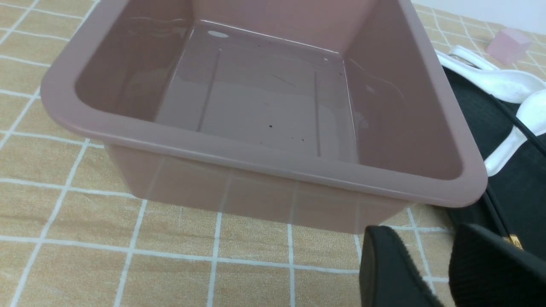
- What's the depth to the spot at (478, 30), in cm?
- Approximately 58.4 centimeters.
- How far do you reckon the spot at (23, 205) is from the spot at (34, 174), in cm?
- Estimated: 2.4 centimeters.
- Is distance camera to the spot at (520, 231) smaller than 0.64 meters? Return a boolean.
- True
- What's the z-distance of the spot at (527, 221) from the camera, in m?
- Roughly 0.317 meters from the viewpoint.
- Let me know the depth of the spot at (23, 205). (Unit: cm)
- 22.4 centimeters, roughly.
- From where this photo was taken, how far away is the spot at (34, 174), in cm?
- 24.0 centimeters, roughly.
